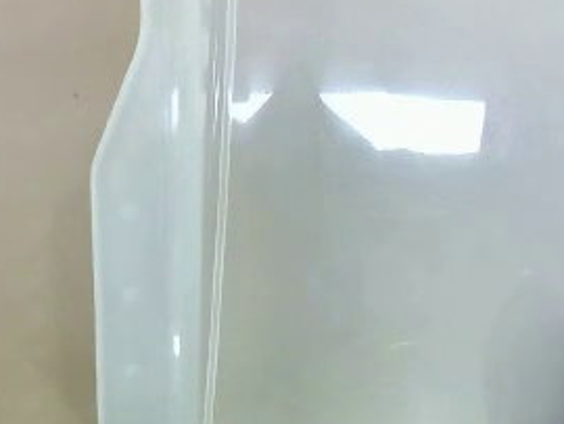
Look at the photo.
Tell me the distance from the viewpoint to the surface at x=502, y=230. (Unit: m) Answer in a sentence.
The depth of the surface at x=502, y=230 is 0.188 metres.

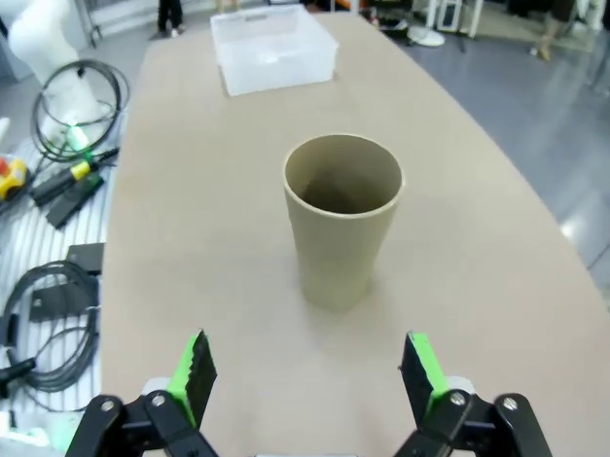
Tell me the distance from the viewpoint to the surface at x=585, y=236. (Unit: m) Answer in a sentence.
The depth of the surface at x=585, y=236 is 1.446 metres.

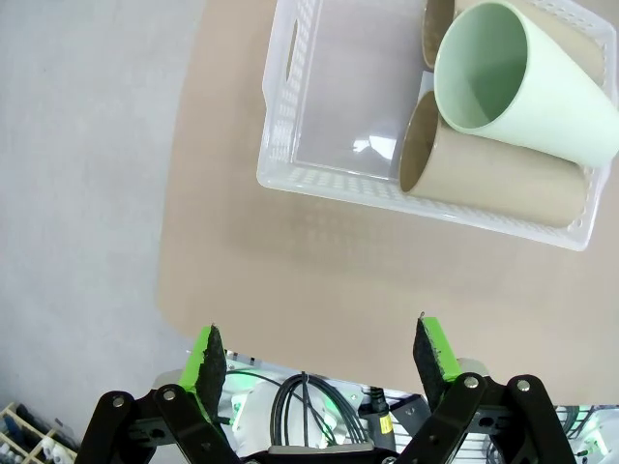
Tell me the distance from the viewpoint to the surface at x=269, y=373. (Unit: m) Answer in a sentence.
The depth of the surface at x=269, y=373 is 0.538 metres.

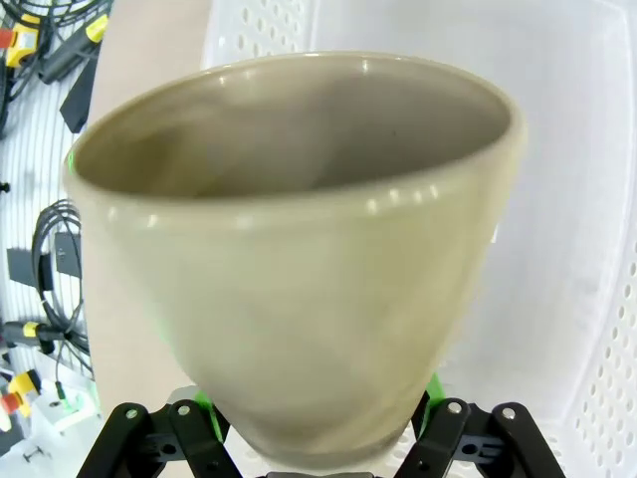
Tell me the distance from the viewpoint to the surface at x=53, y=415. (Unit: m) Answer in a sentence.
The depth of the surface at x=53, y=415 is 0.412 metres.

